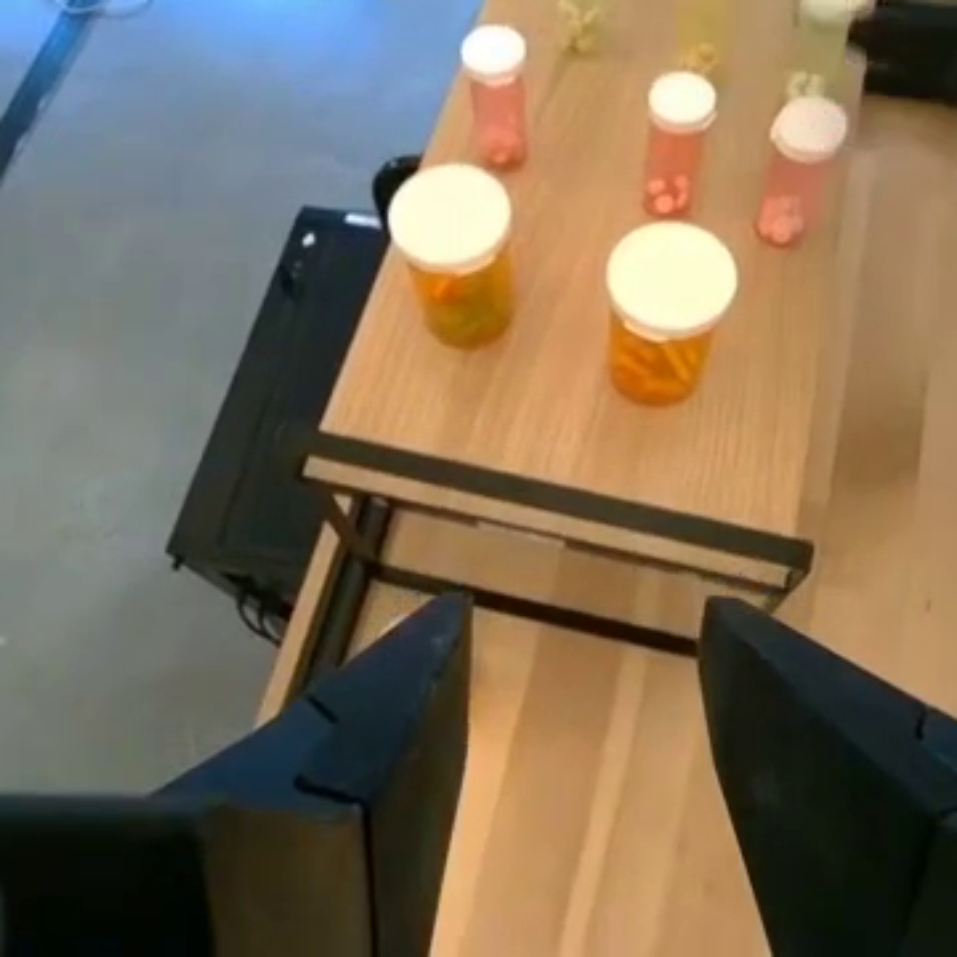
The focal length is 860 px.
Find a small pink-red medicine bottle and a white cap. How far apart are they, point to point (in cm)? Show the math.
Small pink-red medicine bottle: pixel (809, 128), depth ≈ 34.3 cm
White cap: pixel (447, 213), depth ≈ 33.4 cm
Offset in the image plane ≈ 14.9 cm
Depth offset = 34.3 − 33.4 = 0.9 cm
Total distance = √(offset in the image plane² + depth offset²) = √(14.9² + 0.9²) = 14.9 cm
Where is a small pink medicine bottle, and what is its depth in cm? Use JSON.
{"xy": [495, 49], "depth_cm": 37.2}
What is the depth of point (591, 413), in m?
0.36
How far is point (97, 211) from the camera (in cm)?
164.8
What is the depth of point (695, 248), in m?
0.32
